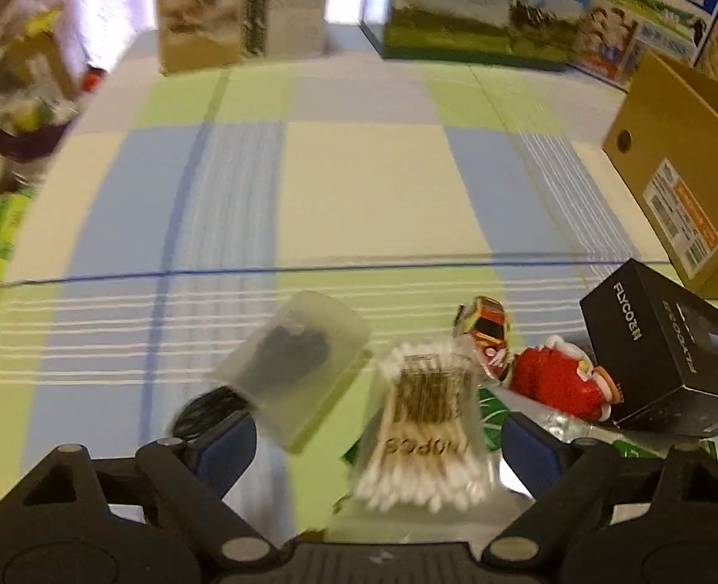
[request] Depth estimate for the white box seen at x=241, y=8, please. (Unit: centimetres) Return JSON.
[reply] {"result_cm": 39.3}
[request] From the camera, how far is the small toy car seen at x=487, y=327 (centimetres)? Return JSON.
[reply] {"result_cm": 23.5}
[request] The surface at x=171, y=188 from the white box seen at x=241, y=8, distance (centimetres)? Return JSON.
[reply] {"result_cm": 22.5}
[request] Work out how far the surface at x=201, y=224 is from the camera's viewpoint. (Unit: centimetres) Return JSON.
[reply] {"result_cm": 29.8}
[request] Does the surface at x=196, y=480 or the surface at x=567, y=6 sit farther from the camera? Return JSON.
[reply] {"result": "surface at x=567, y=6"}
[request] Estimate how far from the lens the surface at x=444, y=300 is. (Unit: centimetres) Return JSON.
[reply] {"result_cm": 28.0}
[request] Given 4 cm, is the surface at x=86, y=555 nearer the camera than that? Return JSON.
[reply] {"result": false}
